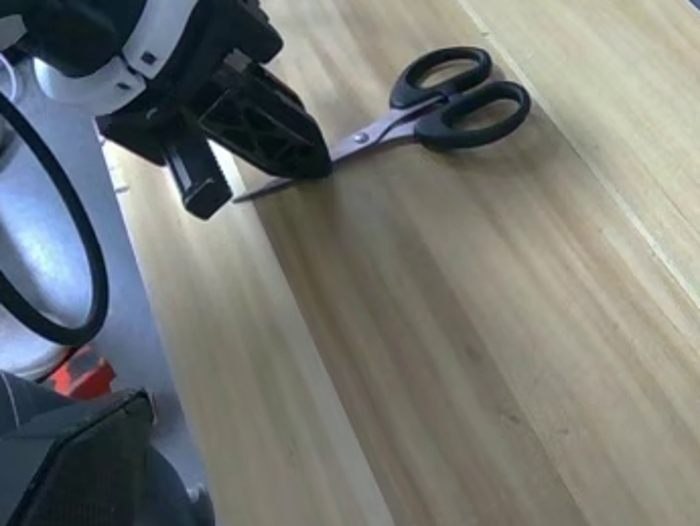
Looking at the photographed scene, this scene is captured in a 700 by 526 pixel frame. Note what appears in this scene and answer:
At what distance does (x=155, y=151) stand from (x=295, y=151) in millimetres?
58

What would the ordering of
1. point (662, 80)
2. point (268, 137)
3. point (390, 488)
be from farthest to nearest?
point (662, 80) > point (268, 137) > point (390, 488)

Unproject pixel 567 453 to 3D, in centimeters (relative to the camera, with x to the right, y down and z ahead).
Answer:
(7.4, 6.5, 26.4)

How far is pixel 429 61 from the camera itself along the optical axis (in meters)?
0.381

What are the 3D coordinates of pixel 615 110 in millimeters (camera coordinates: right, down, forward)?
(116, -65, 353)

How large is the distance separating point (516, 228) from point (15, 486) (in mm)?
272

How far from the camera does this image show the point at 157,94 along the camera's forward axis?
271 mm

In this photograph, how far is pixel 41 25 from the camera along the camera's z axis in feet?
0.783

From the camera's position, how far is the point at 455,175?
344 millimetres

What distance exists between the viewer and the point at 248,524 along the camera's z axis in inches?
10.41

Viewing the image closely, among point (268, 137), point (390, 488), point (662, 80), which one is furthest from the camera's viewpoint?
point (662, 80)

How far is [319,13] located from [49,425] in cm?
36.2

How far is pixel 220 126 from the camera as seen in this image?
29.5 centimetres

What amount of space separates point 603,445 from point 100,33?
0.207 meters

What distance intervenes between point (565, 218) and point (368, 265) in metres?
0.081

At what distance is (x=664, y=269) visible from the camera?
0.990ft

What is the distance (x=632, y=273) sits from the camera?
0.993 ft

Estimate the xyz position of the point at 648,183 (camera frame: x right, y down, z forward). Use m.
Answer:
(0.121, -0.032, 0.327)

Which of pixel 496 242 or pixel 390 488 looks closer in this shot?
pixel 390 488

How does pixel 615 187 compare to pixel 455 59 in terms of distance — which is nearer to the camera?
pixel 615 187

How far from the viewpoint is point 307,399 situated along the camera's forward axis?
0.290 m

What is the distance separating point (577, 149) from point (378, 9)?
133 mm
